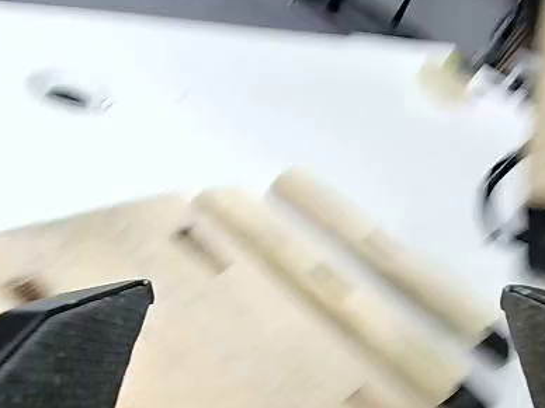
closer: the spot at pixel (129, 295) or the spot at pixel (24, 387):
The spot at pixel (24, 387).
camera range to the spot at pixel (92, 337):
8.2 cm.
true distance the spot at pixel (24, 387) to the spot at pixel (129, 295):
3.5 cm.
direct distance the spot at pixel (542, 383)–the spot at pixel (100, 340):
8.6 cm.
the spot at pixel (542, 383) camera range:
7.2 cm.
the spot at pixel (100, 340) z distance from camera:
8.4 cm.
